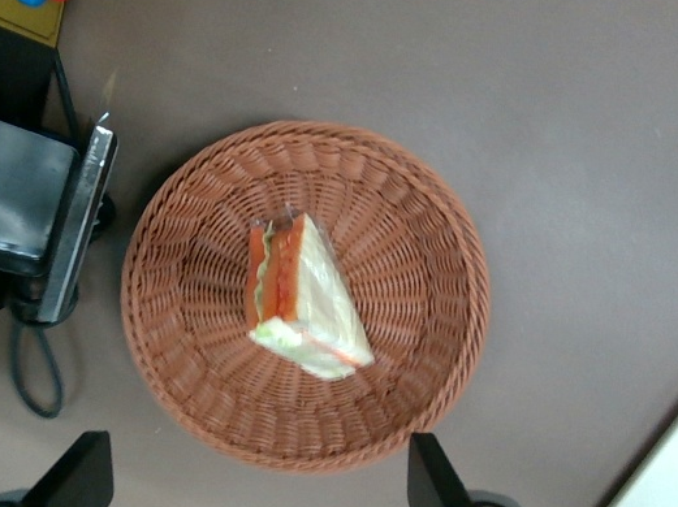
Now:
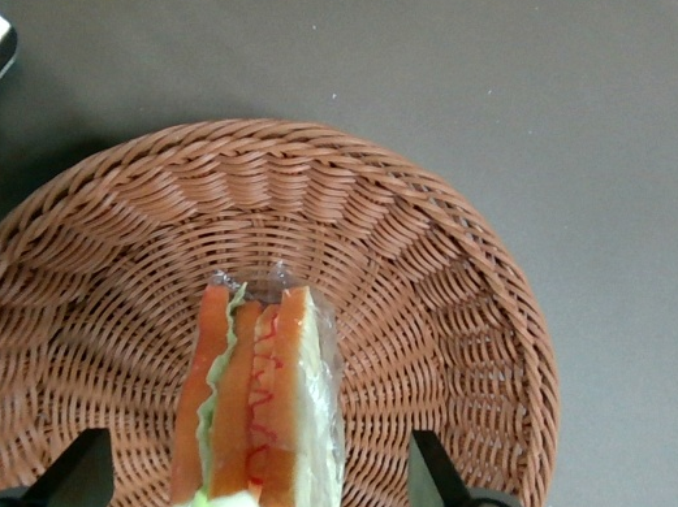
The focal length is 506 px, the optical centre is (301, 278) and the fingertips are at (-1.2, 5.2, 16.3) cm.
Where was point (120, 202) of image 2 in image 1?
[190, 197]
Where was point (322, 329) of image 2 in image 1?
[316, 236]
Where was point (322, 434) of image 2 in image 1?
[327, 291]
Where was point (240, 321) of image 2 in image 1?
[273, 244]
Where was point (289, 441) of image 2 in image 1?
[294, 292]
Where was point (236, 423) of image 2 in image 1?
[272, 291]
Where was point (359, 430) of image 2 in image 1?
[368, 291]
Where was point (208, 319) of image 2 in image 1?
[254, 247]
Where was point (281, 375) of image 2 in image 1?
[291, 264]
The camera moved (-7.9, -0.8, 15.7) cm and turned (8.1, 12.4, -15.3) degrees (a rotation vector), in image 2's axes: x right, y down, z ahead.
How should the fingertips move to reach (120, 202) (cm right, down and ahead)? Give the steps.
Same point in image 1: (190, 197)
Lens distortion: small
With the camera's turn undone = (190, 197) rotated by (-8.1, -12.4, 15.3) degrees = (90, 223)
Disparity in x = 90 − 120 = -30 px
Pixels from centre = 90 − 301 = -211 px
Depth = (focal length × move right − pixels from centre × move ahead) / disparity = (506 × (-7.9) − (-211) × 15.7) / (-30) = (-3997.4 − (-3312.7)) / (-30) = -684.7 / (-30) = 22.8 cm
Right of the camera = (x − centre x) × depth / focal length = (120 − 301) × 22.8 / 506 = -8.2 cm
Down from the camera = (y − centre y) × depth / focal length = (202 − 278) × 22.8 / 506 = -3.4 cm
Offset = (right, down, depth) − fingertips = (-8.2, -3.4, 22.8) − (-1.2, 5.2, 16.3) = (-7.0, -8.6, 6.5) cm
Is that point where the fingertips would close? no
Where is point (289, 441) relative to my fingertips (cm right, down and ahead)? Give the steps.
Same point in image 1: (294, 292)
Lens distortion: small
With the camera's turn undone = (294, 292) rotated by (-8.1, -12.4, 15.3) degrees = (169, 348)
Disparity in x = 169 − 289 = -120 px
Pixels from centre = 169 − 301 = -132 px
Depth = (focal length × move right − pixels from centre × move ahead) / disparity = (506 × (-7.9) − (-132) × 15.7) / (-120) = (-3997.4 − (-2072.4)) / (-120) = -1925 / (-120) = 16.0 cm
Right of the camera = (x − centre x) × depth / focal length = (289 − 301) × 16.0 / 506 = -0.4 cm
Down from the camera = (y − centre y) × depth / focal length = (441 − 278) × 16.0 / 506 = 5.2 cm
Offset = (right, down, depth) − fingertips = (-0.4, 5.2, 16.0) − (-1.2, 5.2, 16.3) = (0.8, 0.0, -0.3) cm
Is that point where the fingertips would close? yes
